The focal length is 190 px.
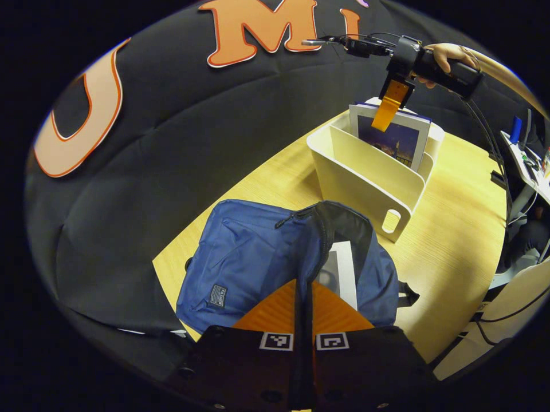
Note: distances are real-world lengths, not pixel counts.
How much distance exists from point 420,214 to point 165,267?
0.741 m

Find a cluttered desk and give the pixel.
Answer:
(533, 171)

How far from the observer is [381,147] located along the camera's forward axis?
319 millimetres

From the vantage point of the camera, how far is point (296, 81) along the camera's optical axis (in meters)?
0.416

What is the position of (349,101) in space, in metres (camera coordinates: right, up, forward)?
(0.307, 0.528, 0.635)

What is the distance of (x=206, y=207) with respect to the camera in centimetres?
55.5

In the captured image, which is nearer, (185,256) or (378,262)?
(378,262)

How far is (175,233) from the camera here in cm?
52.2

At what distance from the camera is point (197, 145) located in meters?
0.397

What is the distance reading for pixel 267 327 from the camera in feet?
0.250

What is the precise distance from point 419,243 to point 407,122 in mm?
288

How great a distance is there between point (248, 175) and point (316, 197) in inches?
9.77

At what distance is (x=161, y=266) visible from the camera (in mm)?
487

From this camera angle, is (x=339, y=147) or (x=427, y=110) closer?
(x=339, y=147)

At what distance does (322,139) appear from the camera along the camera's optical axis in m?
0.355

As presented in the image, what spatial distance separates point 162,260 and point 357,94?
1.078 meters

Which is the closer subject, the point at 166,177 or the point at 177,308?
the point at 177,308

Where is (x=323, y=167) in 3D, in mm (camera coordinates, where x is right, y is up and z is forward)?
(92, 85, 334)
